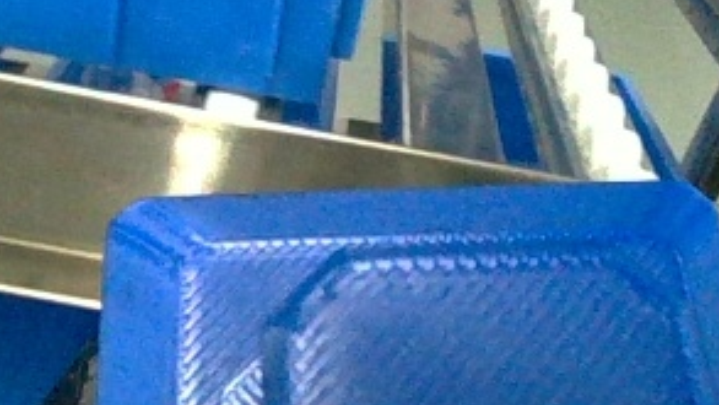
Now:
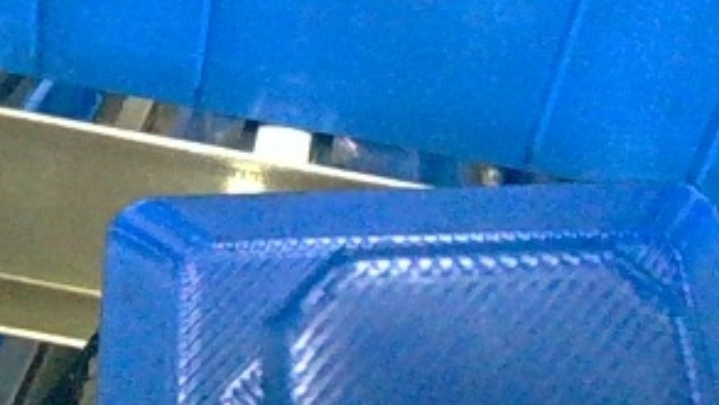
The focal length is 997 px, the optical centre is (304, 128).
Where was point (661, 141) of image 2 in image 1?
[234, 36]
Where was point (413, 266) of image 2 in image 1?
moved
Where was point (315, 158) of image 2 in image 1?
out of view
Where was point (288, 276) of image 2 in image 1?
moved
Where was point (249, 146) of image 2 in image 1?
out of view
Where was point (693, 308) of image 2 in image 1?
on the gripper
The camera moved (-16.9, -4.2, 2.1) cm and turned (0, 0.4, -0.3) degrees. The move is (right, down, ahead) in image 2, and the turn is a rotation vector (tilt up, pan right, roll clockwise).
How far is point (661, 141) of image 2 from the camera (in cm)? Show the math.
In image 1: (234, 36)
Lens distortion: small
Without the rotation = (234, 36) rotated by (0, -0.4, 0.3) degrees = (227, 36)
Shift in x = 227 - 661 = -434 px
Pixels from centre = 227 - 304 = -77 px
Depth = (focal length * move right - pixels from centre * move ahead) / shift = (997 * (-16.9) - (-77) * 2.1) / (-434) = (-16849.3 - (-161.7)) / (-434) = -16687.6 / (-434) = 38.5 cm
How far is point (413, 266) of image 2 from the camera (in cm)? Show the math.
In image 1: it moved, so can't triangulate
Depth by eye: about 6.8 cm
